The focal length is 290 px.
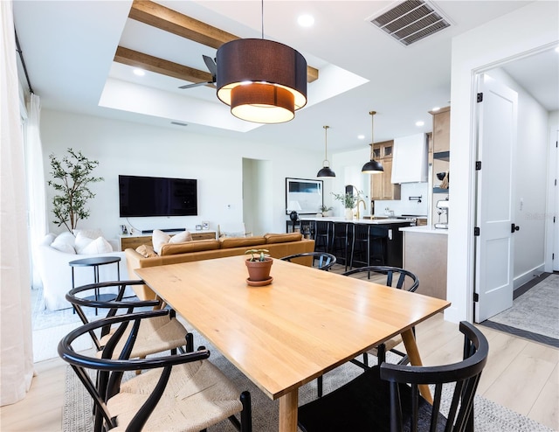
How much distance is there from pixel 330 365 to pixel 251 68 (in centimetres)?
131

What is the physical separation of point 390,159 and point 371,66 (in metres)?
4.27

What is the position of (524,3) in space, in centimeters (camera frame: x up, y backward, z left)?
(168, -227, -193)

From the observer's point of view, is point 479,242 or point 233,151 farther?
point 233,151

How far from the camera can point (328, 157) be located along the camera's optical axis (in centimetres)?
888

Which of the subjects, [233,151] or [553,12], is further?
[233,151]

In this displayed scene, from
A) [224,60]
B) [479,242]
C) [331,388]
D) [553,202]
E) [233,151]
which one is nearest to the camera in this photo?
[224,60]

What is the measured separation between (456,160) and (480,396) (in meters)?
2.00

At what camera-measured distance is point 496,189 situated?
291 cm

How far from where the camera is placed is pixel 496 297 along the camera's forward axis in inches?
118

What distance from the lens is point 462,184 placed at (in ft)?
9.00

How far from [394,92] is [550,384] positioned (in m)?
3.53

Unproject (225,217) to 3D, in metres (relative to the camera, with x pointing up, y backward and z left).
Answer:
(-0.03, -6.84, 1.28)

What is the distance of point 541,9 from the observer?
2234 mm

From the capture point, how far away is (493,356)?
7.34ft

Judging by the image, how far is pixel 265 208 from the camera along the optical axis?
7.92m

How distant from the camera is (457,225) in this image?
9.14 feet

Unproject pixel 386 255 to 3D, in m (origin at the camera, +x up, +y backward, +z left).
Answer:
(-0.70, -5.04, -1.88)

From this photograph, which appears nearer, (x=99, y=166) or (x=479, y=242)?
(x=479, y=242)

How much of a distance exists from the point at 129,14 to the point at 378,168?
429 cm

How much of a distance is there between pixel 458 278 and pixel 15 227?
11.9ft

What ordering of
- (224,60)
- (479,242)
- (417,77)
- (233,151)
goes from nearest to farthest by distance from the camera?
(224,60), (479,242), (417,77), (233,151)

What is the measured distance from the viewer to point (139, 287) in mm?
3150
